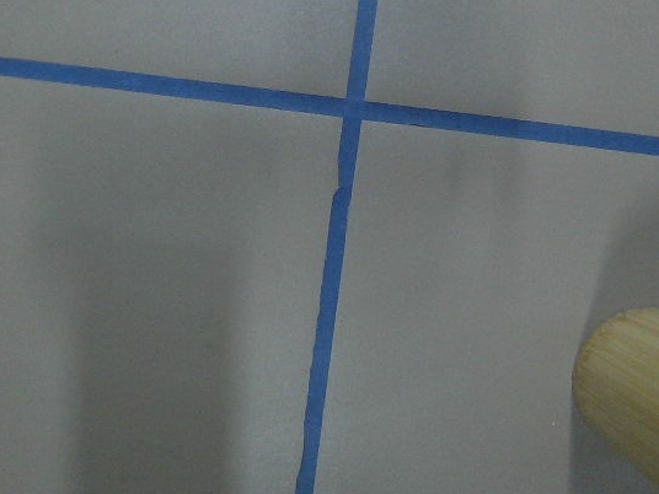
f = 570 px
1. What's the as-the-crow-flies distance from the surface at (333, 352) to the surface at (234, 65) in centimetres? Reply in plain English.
Around 16.6 centimetres.
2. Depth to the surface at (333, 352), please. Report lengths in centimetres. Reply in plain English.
31.9 centimetres from the camera.
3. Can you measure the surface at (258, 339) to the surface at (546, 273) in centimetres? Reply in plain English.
Roughly 16.4 centimetres.
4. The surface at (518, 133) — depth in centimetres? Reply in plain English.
Close to 31.1 centimetres.
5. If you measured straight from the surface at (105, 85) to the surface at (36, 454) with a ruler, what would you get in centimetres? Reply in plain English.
I'd say 20.9 centimetres.
